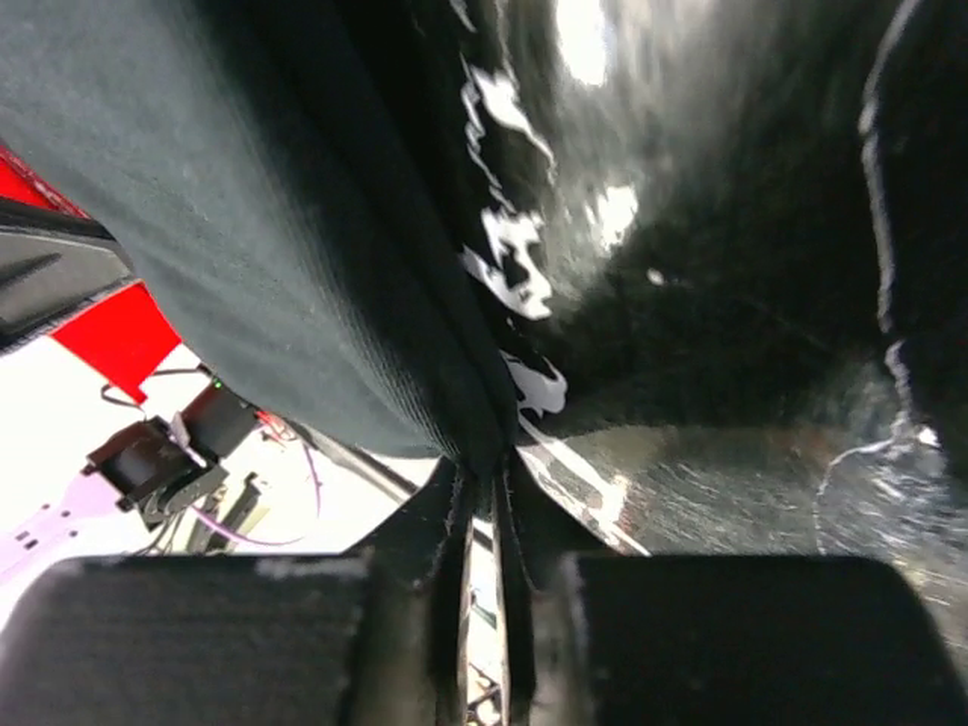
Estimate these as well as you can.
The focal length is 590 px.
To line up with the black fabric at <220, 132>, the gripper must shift left.
